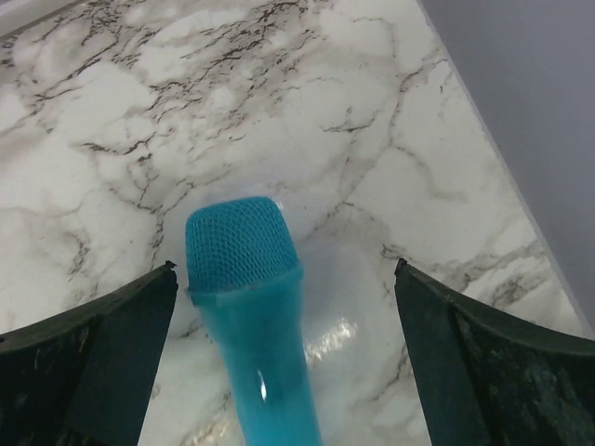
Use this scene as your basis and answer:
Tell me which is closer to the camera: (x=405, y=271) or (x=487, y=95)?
(x=405, y=271)

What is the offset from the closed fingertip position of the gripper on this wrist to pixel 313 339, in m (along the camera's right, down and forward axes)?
(0.013, 0.040, 0.040)

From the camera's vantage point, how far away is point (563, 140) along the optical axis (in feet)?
0.670

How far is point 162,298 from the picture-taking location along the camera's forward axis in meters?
0.135

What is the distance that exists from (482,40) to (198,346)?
0.227m

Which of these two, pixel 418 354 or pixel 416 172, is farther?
pixel 416 172

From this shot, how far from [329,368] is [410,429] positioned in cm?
6.1

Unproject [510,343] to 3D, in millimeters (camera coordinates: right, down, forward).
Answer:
(41, 23, 70)

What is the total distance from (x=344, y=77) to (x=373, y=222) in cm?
7.7

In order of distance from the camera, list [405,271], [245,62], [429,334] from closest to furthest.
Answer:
1. [429,334]
2. [405,271]
3. [245,62]

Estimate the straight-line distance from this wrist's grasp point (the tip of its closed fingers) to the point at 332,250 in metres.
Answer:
0.047

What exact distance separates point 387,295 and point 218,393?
0.100 meters

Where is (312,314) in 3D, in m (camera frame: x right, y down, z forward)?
(0.007, 0.046, 0.188)

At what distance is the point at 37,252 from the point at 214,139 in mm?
94

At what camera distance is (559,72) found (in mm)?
191

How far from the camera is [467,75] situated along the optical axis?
21.2cm

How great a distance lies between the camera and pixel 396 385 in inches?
7.85

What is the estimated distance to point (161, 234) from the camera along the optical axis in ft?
0.563

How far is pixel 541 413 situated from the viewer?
63mm

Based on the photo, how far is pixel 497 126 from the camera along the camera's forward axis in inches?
8.50

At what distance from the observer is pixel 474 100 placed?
0.211 metres

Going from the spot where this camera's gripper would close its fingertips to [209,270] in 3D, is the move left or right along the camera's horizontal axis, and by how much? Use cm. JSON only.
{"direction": "left", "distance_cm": 2.8}

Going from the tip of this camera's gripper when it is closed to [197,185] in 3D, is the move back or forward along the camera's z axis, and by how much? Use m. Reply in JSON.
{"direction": "forward", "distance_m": 0.026}

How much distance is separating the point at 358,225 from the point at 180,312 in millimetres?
99

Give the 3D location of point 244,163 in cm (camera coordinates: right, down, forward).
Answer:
(-2.7, -3.0, 18.0)

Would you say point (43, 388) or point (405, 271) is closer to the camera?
point (43, 388)

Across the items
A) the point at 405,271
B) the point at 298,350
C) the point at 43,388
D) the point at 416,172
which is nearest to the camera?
the point at 43,388
